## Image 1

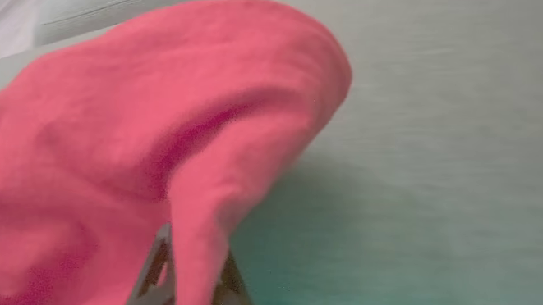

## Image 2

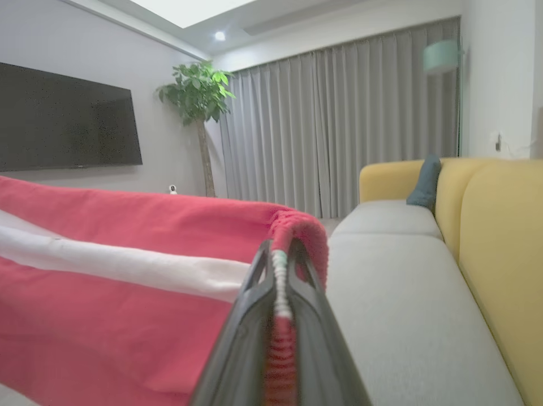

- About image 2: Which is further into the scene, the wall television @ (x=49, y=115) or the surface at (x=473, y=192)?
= wall television @ (x=49, y=115)
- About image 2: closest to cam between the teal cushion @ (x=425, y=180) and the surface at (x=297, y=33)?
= teal cushion @ (x=425, y=180)
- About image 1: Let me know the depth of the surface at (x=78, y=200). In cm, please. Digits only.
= 10.2
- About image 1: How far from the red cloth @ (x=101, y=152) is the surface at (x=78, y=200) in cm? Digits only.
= 1.5
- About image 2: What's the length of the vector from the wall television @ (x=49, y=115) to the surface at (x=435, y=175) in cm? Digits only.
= 281.3
